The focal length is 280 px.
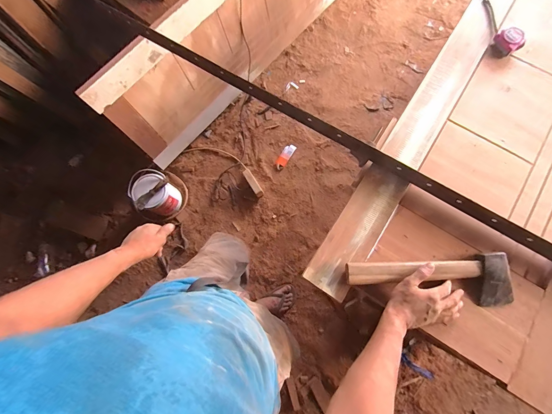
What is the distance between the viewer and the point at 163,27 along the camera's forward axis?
119.0cm

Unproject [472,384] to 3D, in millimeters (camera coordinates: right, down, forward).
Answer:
(1035, 931, 1434)

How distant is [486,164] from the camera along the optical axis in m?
0.70

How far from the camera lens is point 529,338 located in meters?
0.57

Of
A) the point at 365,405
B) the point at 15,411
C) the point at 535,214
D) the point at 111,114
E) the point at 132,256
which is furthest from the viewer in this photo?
the point at 111,114

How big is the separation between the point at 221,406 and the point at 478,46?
3.377 ft

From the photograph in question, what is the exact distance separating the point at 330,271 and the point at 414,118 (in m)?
0.45

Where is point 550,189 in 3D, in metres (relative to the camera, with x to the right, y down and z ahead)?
(0.674, -0.043, 0.679)

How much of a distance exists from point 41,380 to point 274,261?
1291 millimetres

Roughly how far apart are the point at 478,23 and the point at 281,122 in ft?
3.27

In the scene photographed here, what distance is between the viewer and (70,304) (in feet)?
1.48

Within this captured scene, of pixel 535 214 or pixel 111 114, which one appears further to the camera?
pixel 111 114

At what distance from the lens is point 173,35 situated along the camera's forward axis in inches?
48.89

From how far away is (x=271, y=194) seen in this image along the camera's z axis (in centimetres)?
154.8

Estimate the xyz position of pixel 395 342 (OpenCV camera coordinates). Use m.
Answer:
(0.214, 0.243, 0.496)

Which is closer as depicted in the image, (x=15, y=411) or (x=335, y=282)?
(x=15, y=411)

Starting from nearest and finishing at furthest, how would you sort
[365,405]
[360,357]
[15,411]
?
[15,411] → [365,405] → [360,357]

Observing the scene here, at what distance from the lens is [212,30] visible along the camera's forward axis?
137.3cm

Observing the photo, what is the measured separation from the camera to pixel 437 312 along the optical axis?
549 millimetres

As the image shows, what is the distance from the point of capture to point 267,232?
1501 millimetres

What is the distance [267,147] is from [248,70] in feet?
1.50

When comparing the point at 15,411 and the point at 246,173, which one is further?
the point at 246,173

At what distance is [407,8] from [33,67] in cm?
230.7
